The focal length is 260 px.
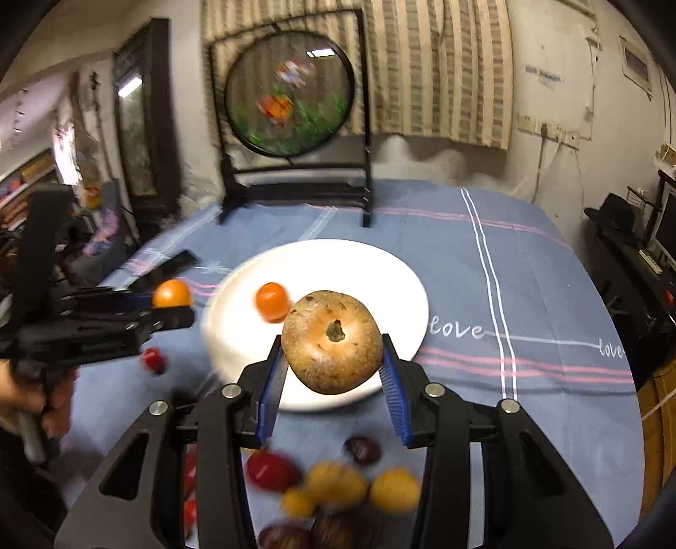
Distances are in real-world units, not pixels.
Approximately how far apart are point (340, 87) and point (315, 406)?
0.51 metres

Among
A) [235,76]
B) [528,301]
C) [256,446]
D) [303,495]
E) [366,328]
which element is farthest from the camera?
[235,76]

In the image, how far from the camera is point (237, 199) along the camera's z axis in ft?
1.96

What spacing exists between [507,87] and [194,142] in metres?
1.66

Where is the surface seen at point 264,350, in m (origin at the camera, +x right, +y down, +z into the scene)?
(-0.077, 0.082, 0.272)

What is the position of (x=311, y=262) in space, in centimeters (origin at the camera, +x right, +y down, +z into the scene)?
(-3.4, -2.0, 37.9)

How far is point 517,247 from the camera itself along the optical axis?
14.71 inches

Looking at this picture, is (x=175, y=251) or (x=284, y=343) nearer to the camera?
(x=284, y=343)

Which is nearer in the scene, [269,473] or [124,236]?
[269,473]

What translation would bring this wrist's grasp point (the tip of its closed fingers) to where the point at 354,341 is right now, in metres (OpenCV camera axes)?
(0.007, -0.011, -0.032)

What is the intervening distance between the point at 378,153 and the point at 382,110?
206 millimetres

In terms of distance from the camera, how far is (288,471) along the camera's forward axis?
0.15m

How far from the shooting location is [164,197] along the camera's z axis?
1329mm

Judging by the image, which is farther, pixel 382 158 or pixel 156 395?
pixel 382 158

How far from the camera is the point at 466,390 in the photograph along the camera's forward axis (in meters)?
0.21

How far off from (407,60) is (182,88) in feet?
4.22

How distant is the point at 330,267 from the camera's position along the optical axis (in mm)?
371

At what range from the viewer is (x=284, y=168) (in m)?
0.53

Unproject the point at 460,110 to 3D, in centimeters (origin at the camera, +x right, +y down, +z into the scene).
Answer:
(44.8, -58.9, 71.0)

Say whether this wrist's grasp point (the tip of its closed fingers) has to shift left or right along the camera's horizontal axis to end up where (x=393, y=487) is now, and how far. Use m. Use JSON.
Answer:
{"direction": "right", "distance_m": 0.040}

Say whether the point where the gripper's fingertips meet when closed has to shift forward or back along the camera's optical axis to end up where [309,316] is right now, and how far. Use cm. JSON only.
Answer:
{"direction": "back", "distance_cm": 2.5}

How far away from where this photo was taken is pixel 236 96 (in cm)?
44.4

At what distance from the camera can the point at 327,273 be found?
0.37 metres

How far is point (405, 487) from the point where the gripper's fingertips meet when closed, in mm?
120

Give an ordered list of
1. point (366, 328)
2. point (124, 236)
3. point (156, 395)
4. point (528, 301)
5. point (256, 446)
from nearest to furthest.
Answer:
point (256, 446)
point (366, 328)
point (156, 395)
point (528, 301)
point (124, 236)

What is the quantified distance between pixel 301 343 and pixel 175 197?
1.73 m

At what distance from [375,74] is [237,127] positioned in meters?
0.68
